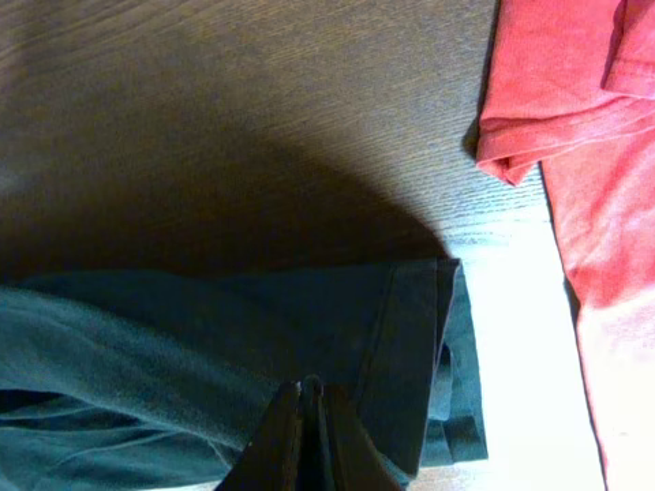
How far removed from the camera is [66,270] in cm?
28.8

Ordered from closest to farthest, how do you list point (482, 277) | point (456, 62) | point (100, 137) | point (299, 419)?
1. point (299, 419)
2. point (456, 62)
3. point (100, 137)
4. point (482, 277)

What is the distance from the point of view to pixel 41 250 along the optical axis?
283 millimetres

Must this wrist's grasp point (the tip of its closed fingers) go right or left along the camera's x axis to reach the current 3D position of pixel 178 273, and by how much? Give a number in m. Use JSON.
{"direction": "left", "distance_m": 0.093}

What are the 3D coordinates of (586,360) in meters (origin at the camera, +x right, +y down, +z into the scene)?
(0.169, 0.075, 0.295)

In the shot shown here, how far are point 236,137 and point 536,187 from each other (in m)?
0.169

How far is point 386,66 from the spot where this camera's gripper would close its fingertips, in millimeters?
186

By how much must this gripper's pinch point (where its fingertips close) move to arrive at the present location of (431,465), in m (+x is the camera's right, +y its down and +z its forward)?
(0.080, 0.125, 0.229)

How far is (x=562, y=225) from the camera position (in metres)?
0.257

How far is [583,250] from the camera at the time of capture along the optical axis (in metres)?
0.262

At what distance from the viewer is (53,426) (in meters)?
0.317

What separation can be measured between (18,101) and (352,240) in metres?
0.209

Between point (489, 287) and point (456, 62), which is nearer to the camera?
point (456, 62)

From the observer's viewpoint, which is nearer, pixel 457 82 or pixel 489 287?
pixel 457 82

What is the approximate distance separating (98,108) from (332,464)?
247 millimetres

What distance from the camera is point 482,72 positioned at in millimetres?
226

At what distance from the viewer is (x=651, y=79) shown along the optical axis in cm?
21.1

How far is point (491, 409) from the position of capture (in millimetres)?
319

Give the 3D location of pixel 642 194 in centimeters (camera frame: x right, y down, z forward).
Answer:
(17.2, -2.8, 24.7)

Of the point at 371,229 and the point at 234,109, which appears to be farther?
the point at 371,229

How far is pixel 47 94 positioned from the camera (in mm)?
240

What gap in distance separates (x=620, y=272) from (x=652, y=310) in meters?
0.038

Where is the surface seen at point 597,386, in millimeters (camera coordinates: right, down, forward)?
(181, 95, 303)

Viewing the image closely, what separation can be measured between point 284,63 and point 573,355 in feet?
0.843

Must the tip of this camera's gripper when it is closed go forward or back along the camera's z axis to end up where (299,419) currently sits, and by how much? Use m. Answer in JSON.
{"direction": "back", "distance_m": 0.018}

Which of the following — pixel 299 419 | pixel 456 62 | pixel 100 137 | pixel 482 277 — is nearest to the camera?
pixel 299 419

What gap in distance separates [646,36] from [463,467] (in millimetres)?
304
